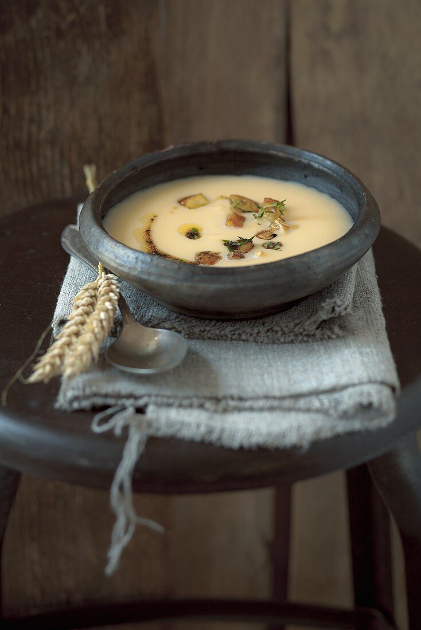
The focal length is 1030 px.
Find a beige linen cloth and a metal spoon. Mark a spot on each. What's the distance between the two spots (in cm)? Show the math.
Beige linen cloth: at (245, 377), depth ≈ 57.3 cm
Metal spoon: at (133, 334), depth ≈ 59.8 cm
Gap in the image plane ≈ 6.8 cm
Depth gap = 59.8 − 57.3 = 2.5 cm
Distance = √(gap in the image plane² + depth gap²) = √(6.8² + 2.5²) = 7.2 cm
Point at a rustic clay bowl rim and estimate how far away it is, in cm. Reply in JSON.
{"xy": [210, 273], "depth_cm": 57.3}
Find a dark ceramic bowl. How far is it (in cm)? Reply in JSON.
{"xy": [243, 279], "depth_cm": 57.2}
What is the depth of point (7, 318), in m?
0.647
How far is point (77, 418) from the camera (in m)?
0.558
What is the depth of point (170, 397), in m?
0.557
